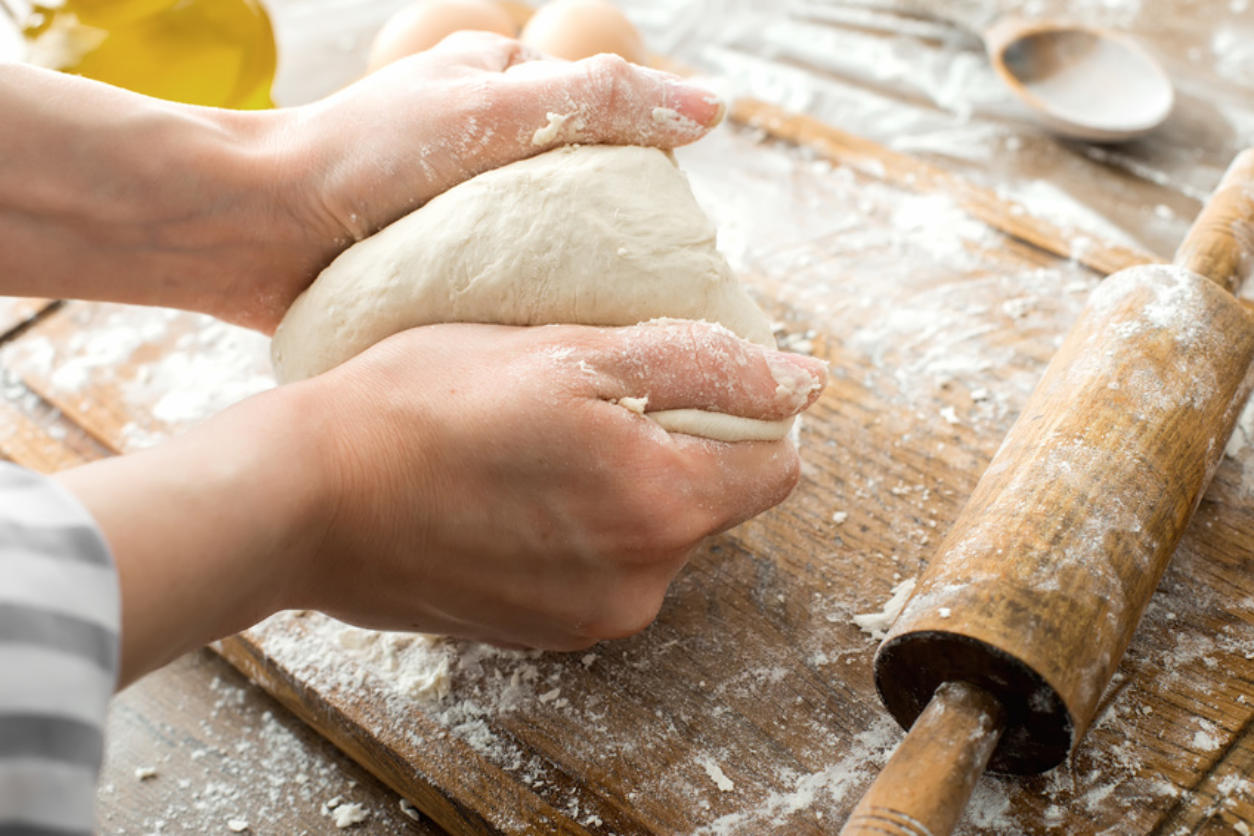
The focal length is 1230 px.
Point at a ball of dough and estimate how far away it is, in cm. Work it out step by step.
Location: (533, 262)
Edge pixels: (299, 297), (711, 244)
Apparent span = √((711 - 299)² + (297 - 244)²) = 415 px
Real span ≈ 13.5 cm
Distance = focal length · real span / apparent span = 1230 · 13.5 / 415 = 40.0 cm
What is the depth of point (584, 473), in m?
0.362
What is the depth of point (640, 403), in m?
0.371
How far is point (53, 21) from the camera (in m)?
0.551
